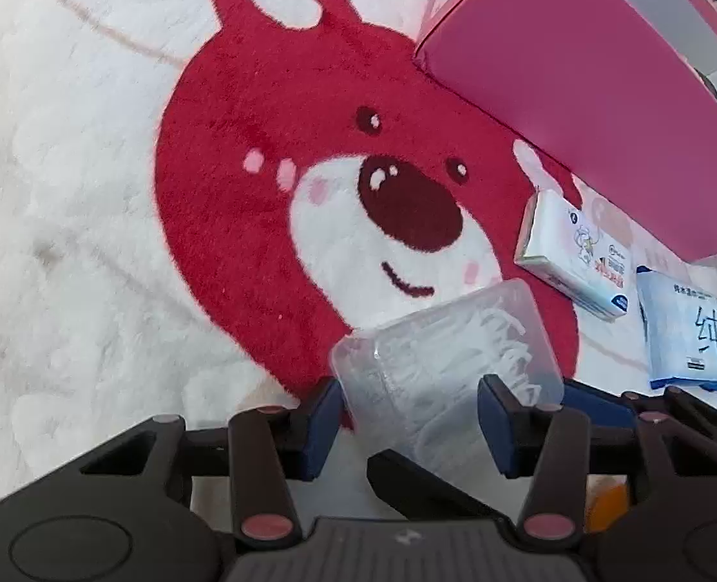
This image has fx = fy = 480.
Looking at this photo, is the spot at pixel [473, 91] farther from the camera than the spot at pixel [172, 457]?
yes

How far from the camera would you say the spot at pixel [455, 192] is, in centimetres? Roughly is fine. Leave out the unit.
22

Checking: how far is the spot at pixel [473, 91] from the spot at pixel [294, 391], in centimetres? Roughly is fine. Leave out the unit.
19

